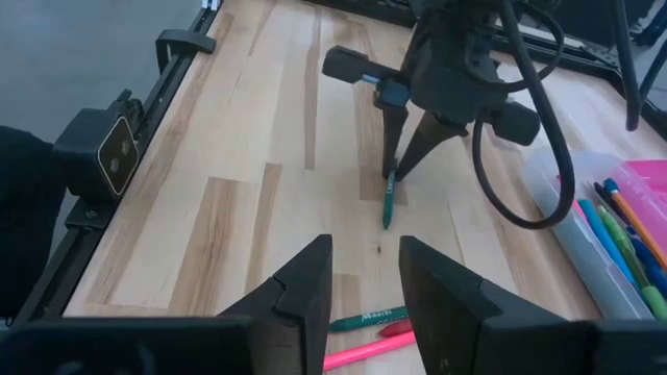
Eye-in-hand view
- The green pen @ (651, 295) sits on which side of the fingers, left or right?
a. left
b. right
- b
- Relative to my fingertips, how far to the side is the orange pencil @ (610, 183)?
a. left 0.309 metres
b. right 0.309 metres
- b
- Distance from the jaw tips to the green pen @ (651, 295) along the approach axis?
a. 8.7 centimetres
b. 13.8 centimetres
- b
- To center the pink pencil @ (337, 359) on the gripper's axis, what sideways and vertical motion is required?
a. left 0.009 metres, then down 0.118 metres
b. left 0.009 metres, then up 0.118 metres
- a
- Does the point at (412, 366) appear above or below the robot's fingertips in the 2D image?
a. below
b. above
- a
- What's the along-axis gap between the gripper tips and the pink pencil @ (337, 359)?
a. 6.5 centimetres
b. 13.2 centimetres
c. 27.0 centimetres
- a
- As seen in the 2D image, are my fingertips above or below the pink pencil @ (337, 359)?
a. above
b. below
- a
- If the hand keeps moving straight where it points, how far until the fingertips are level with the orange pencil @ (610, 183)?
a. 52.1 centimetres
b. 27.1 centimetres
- b
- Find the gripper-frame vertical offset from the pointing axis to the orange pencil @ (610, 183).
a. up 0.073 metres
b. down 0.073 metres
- b
